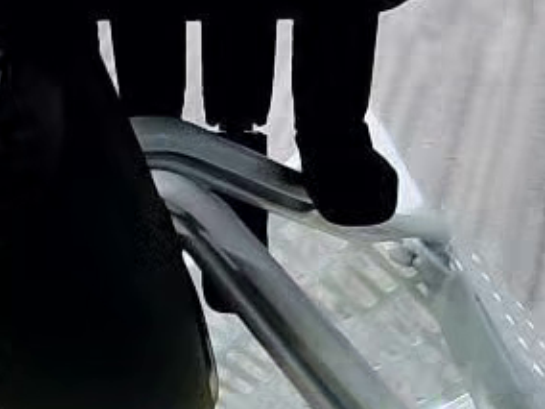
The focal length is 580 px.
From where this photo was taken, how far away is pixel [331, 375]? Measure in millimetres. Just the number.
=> 105
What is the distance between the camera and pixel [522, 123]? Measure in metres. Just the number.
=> 0.844
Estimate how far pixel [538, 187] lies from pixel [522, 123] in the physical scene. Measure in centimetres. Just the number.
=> 11.2
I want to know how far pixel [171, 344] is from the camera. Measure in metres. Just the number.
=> 0.081
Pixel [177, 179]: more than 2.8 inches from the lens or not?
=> Yes
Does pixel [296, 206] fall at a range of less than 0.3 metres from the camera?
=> Yes
